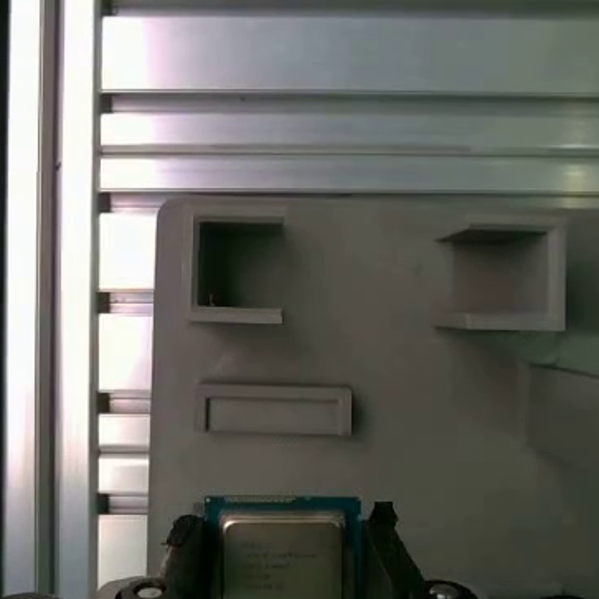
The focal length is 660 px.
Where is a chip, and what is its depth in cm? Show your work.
Location: (287, 565)
Edges: (218, 574), (358, 574)
Apparent size = 358 - 218 = 140 px
Real size ≈ 3.3 cm
Distance from the camera = focal length × real size / apparent size = 660 × 3.3 / 140 = 15.6 cm
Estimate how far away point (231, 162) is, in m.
0.262
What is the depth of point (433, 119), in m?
0.263
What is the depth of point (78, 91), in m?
0.262
